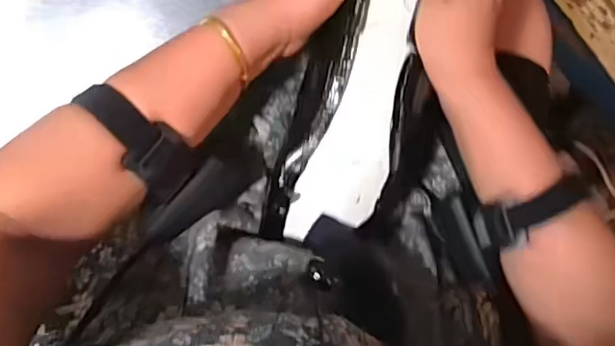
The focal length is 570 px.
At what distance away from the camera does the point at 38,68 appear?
0.51 meters

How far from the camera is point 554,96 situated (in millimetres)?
1296

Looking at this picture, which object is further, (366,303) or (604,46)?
(604,46)

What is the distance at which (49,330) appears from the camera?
1.410 feet

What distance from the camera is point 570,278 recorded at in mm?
385

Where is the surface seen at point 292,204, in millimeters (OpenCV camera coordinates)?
(-9, 22, 428)

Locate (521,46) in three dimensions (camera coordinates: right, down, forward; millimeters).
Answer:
(211, -124, 536)

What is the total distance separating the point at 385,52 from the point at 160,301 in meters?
0.22

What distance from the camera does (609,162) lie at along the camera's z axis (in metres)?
1.30

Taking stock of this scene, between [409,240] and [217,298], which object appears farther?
[409,240]

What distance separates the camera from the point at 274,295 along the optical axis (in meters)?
0.38

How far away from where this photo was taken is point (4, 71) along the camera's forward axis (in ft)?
1.65

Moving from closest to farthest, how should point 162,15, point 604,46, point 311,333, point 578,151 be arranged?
point 311,333 → point 162,15 → point 604,46 → point 578,151

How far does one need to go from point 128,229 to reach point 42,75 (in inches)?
6.87

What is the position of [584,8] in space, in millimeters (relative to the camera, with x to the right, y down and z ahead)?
(507, -300, 981)

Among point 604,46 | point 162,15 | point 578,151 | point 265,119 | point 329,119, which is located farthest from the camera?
point 578,151

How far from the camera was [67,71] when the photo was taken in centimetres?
51.5

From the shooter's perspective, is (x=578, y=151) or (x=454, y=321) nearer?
(x=454, y=321)

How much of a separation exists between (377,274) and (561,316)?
12.6 cm

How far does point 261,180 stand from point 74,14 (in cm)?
22.4

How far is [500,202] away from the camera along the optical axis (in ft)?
1.28

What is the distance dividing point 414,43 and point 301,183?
0.13 m

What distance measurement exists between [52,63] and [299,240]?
0.887 ft
